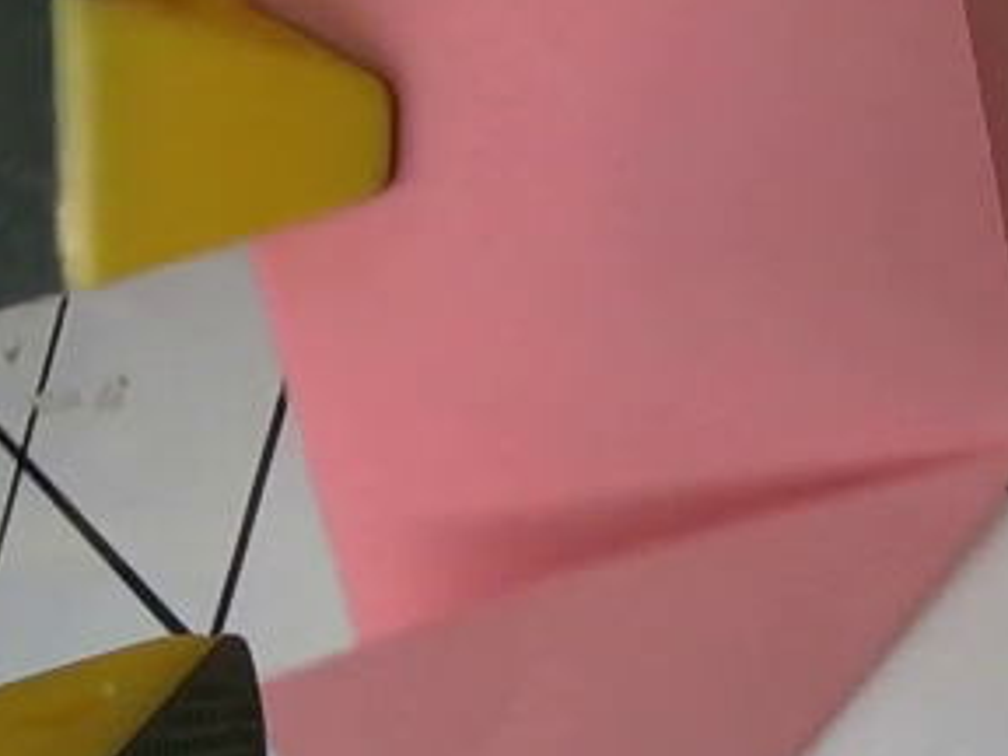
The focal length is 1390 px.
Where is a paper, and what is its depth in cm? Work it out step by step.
Pixel: (659, 369)
Opposite edges: (287, 368), (1004, 240)
Size in the image = √((1004 − 287)² + (368 − 240)²) = 728 px
Actual size ≈ 9.0 cm
Distance = focal length × actual size / size in the image = 1390 × 9.0 / 728 = 17.2 cm
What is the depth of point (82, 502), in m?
0.311
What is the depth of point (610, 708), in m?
0.169
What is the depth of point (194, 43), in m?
0.153
